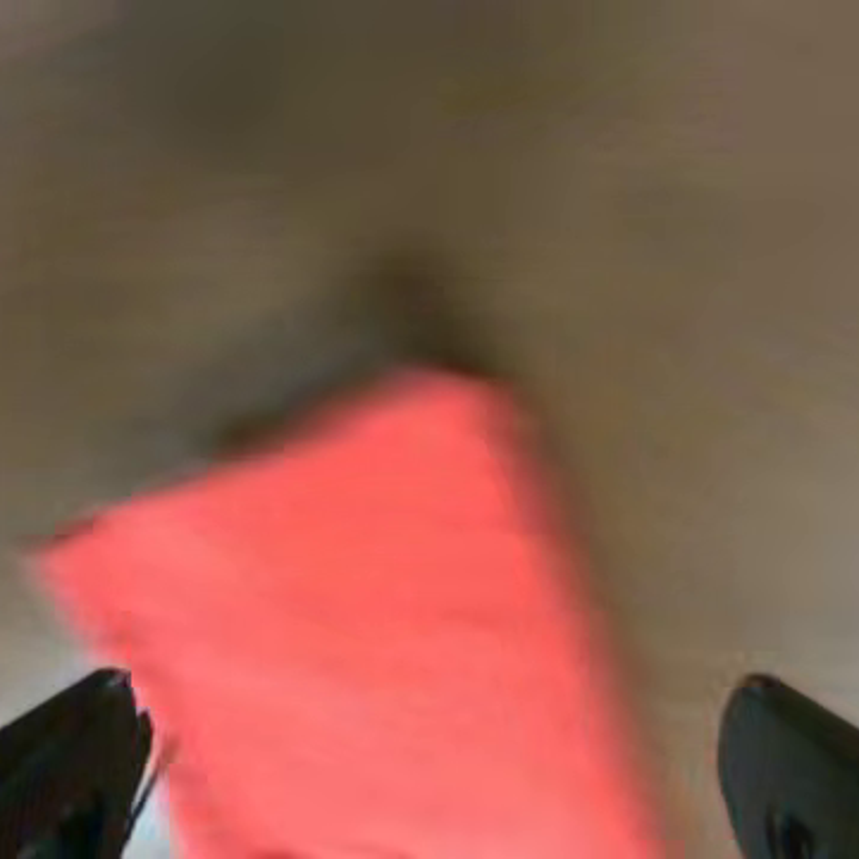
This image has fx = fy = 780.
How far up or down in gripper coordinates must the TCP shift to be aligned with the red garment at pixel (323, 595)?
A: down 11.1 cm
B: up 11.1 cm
A
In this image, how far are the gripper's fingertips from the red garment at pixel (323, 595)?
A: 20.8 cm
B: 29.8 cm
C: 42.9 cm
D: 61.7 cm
A
